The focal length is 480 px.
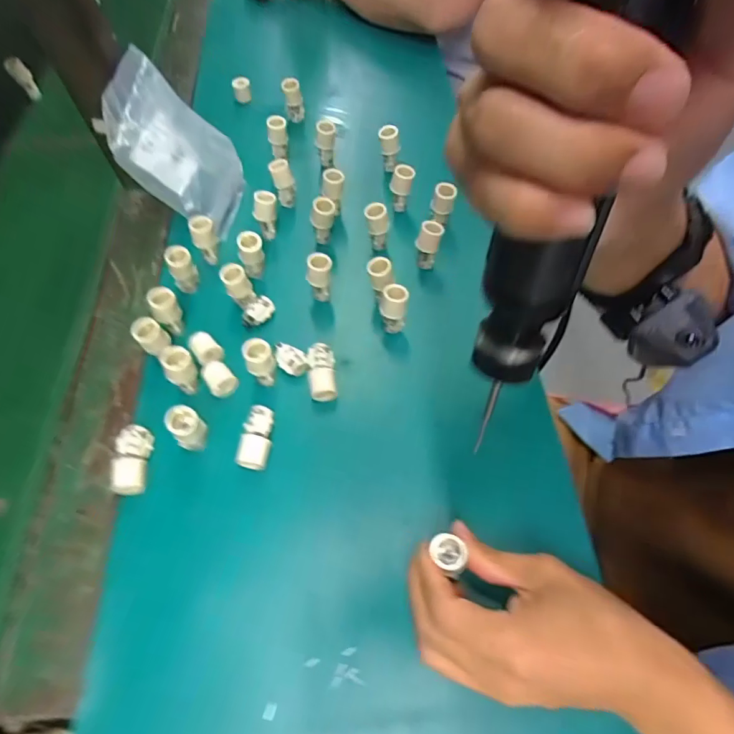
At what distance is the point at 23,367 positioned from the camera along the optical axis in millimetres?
662

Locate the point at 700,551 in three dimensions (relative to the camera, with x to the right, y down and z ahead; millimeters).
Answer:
(222, 123, 317)

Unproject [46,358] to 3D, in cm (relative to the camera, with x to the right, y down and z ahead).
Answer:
(-45.3, -1.2, 67.2)

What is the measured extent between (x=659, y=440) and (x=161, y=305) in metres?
0.382

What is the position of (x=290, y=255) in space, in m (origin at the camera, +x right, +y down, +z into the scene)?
(-0.073, -0.107, 0.457)

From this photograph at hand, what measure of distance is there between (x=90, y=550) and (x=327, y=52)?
616 mm

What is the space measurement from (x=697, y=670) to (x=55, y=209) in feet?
2.474

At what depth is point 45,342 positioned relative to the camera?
668mm

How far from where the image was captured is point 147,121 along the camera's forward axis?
40.8 centimetres

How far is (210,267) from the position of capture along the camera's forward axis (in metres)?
0.436

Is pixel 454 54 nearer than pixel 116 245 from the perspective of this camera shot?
No

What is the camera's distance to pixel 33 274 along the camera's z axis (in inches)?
25.02

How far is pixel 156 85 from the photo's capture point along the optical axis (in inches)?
16.53

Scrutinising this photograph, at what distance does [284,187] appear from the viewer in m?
0.442

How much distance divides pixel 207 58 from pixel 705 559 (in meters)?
0.759

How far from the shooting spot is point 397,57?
61.4cm

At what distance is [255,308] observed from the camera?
0.385 m

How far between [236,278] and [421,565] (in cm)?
25.2

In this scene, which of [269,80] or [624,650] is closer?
[624,650]

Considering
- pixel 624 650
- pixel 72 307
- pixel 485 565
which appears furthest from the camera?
pixel 72 307

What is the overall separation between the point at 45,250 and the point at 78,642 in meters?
0.535

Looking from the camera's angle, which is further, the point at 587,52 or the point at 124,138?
the point at 124,138

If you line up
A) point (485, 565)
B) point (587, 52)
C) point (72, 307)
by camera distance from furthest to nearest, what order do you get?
point (72, 307)
point (485, 565)
point (587, 52)
